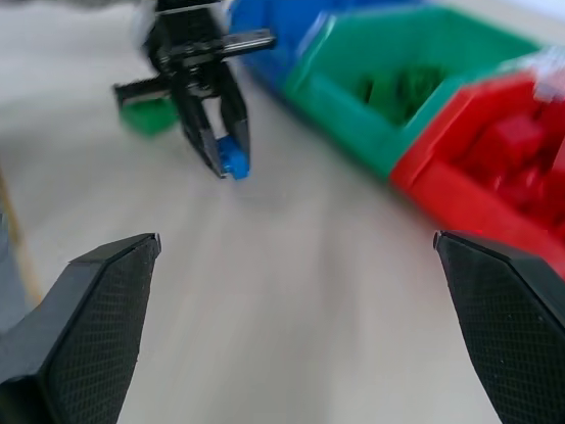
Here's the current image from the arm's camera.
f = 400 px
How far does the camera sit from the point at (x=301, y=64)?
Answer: Depth: 11.6 inches.
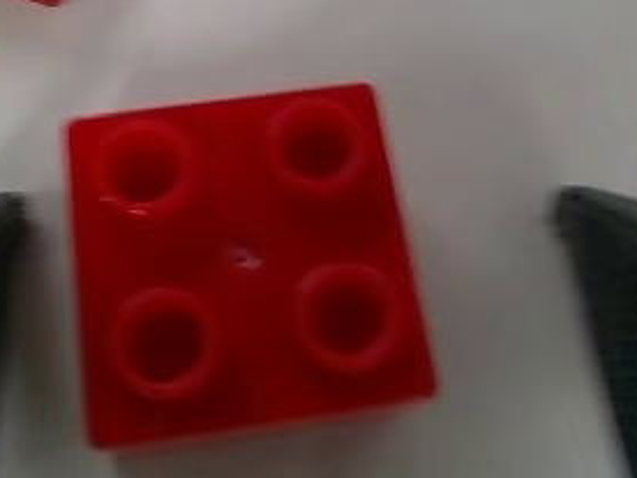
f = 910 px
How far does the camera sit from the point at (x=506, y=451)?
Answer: Depth: 3.7 inches.
